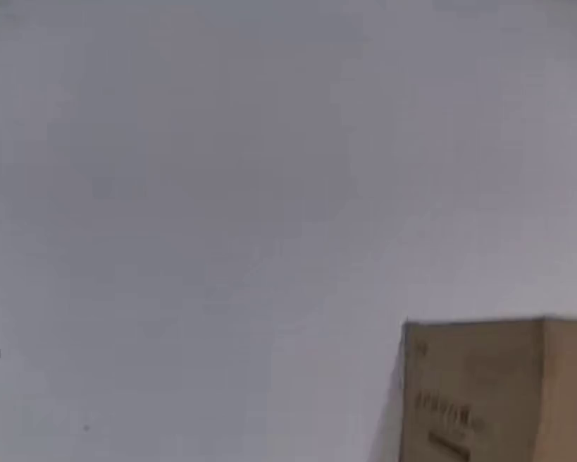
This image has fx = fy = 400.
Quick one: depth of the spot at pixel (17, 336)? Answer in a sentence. From where the picture was taken, the spot at pixel (17, 336) is about 98.9 centimetres away.
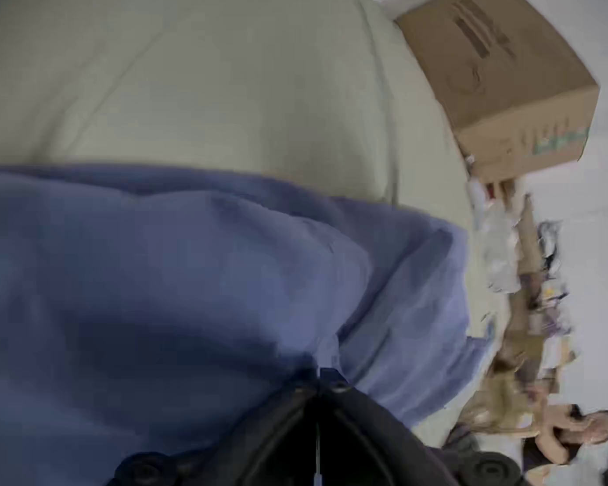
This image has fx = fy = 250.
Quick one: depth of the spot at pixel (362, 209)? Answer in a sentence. From where the picture was taken, the spot at pixel (362, 209) is about 14.2 centimetres away.
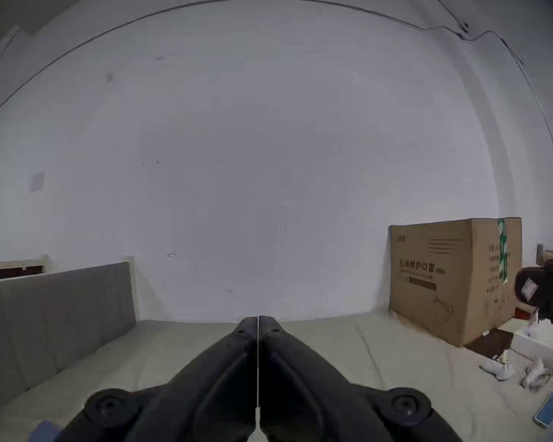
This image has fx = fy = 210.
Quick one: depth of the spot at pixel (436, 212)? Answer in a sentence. From where the picture was taken, the spot at pixel (436, 212) is about 121.5 centimetres away.
